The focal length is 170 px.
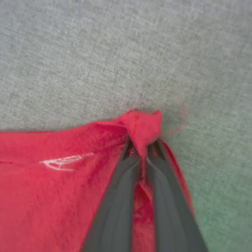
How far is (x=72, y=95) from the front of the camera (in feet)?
0.30

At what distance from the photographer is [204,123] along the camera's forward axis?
0.08 meters

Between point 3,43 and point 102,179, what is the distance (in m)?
0.09

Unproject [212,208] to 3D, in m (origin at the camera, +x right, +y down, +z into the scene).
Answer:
(0.047, 0.044, 0.088)

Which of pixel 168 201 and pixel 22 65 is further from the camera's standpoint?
pixel 22 65

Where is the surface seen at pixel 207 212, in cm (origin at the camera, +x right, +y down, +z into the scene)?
(4.4, 4.7, 8.9)

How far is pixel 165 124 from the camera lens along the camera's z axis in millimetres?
86

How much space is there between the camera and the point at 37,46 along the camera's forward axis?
9.2 cm

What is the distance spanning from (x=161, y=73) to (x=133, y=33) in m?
0.02

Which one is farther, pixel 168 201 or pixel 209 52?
pixel 209 52

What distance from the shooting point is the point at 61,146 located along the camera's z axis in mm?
91

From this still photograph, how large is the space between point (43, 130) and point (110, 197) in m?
0.06

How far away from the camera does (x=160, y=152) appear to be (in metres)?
0.08

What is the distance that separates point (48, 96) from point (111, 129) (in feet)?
0.12

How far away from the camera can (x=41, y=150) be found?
0.09 m

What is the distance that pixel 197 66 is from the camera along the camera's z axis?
82mm

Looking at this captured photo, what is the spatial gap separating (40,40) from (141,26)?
5.3 cm

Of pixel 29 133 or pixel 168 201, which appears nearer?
pixel 168 201

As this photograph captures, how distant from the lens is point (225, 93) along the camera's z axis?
0.267ft

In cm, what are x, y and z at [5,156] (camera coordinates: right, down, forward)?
(-6.5, 1.6, 9.7)

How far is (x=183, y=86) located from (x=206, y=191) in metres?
0.06
